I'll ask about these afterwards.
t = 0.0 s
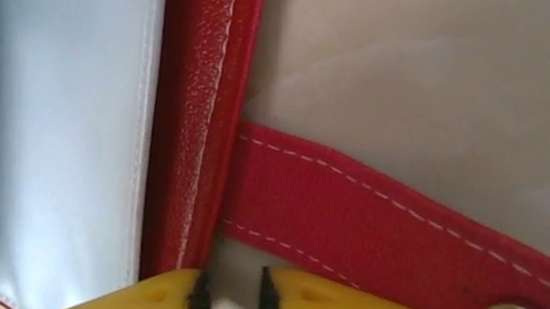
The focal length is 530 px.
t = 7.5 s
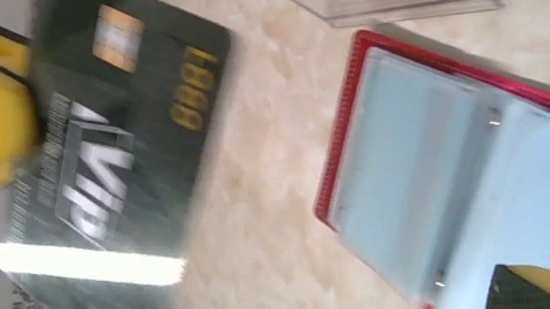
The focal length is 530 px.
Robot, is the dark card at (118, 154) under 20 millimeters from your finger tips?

No.

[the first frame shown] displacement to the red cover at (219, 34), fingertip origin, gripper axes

Left by 3 millimeters, up by 45 millimeters, forward by 9 millimeters.

